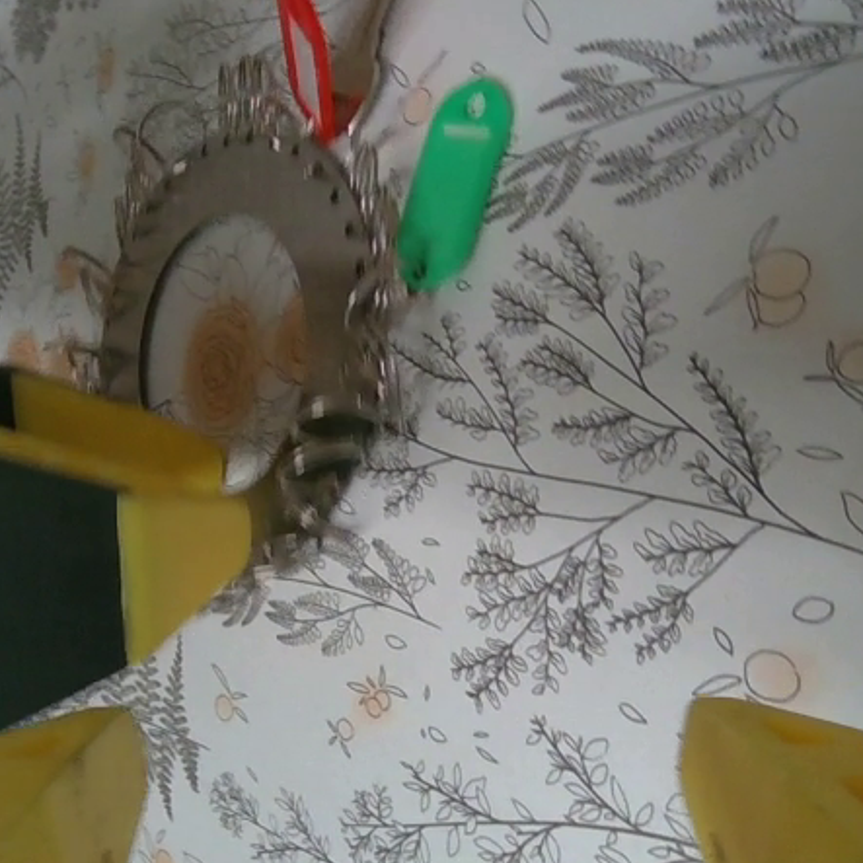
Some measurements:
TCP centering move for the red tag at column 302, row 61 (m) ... left by 0.026 and up by 0.080
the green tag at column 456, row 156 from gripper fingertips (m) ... 0.130
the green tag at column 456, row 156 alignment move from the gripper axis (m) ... right by 0.012 and up by 0.059
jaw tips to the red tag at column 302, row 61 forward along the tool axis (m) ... 0.152
